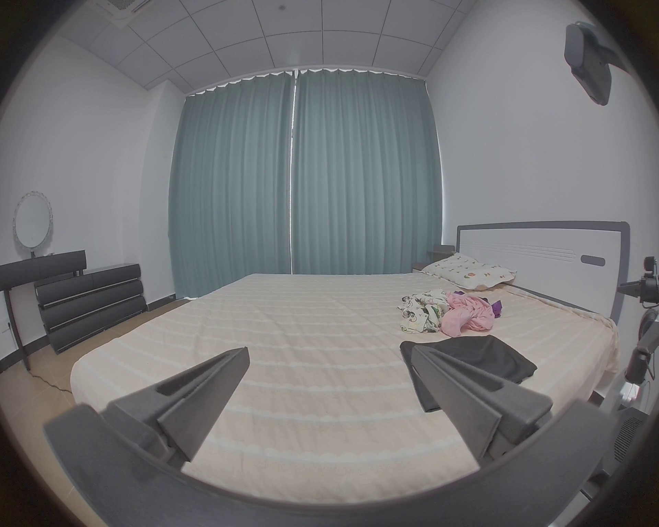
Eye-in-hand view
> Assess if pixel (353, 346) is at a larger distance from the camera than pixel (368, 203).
no
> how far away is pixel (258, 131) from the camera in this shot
approximately 1.65 m
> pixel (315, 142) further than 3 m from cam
no
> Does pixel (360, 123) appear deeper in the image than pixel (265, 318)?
yes
